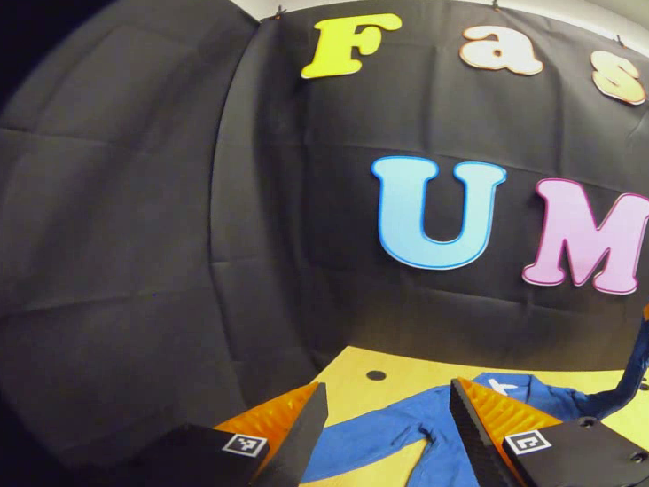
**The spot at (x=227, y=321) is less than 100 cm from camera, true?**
Yes

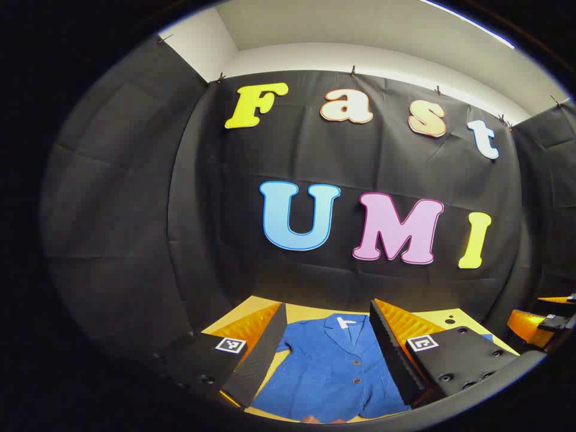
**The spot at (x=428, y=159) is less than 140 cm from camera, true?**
Yes

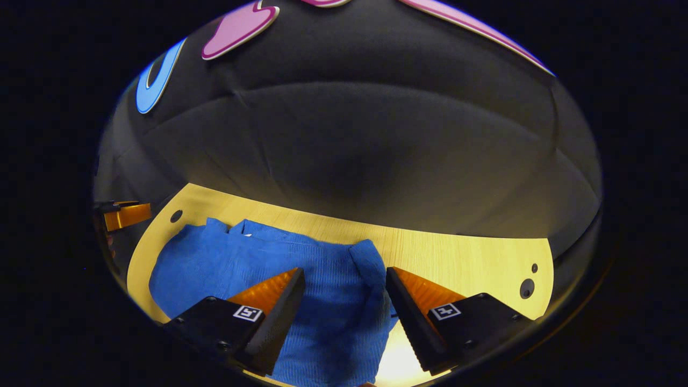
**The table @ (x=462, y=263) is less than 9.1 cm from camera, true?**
No

